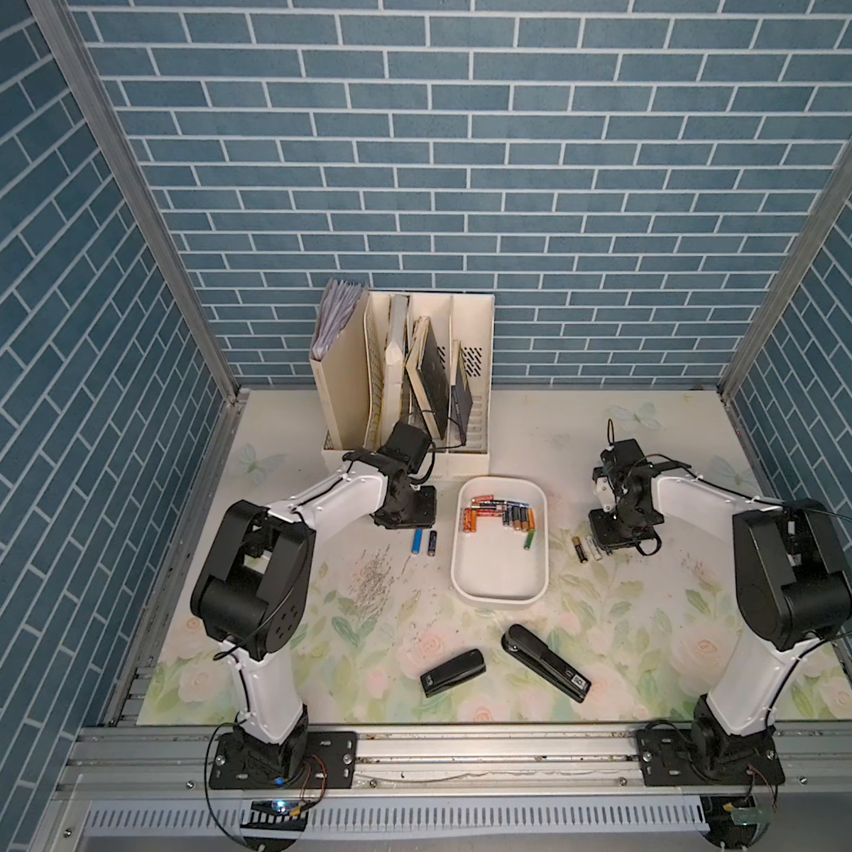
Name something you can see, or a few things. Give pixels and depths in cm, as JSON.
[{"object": "white plastic storage tray", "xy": [503, 571], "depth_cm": 94.6}, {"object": "beige file organizer rack", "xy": [423, 362], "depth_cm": 97.4}, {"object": "black framed tablet board", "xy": [430, 380], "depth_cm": 102.3}, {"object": "white ribbed cable duct", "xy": [219, 816], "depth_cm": 71.5}, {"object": "aluminium front rail", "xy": [94, 763], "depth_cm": 76.3}, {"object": "small black stapler", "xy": [449, 674], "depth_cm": 79.5}]
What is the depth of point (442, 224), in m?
0.96
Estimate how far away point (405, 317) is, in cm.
98.1
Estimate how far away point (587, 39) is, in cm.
74.3
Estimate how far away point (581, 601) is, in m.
0.91
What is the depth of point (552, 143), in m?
0.85
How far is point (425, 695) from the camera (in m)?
0.81
